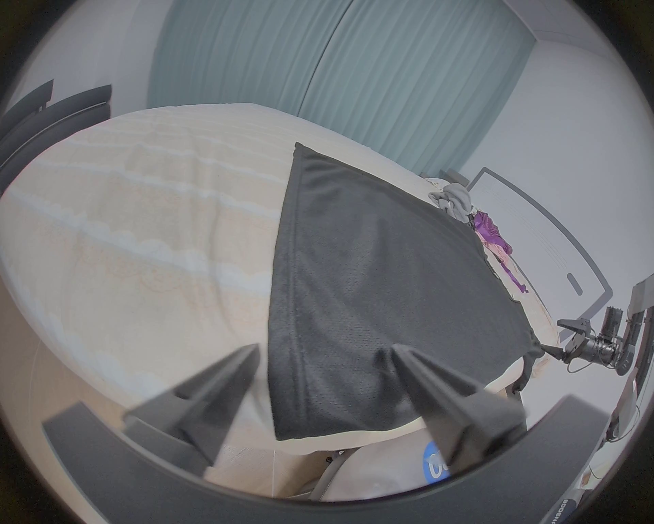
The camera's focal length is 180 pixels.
Q: What's the depth of the surface at <266, 372> in this frame?
[1] 1.5 in
[2] 3.1 in
A: [2] 3.1 in
Q: Which is nearest the camera out of the surface at <437, 174> and the surface at <251, 380>?
[1] the surface at <437, 174>
[2] the surface at <251, 380>
A: [2] the surface at <251, 380>
Q: Depth difference? the surface at <383, 304> vs. the surface at <291, 406>.
[1] 2.5 in
[2] 1.4 in
A: [1] 2.5 in
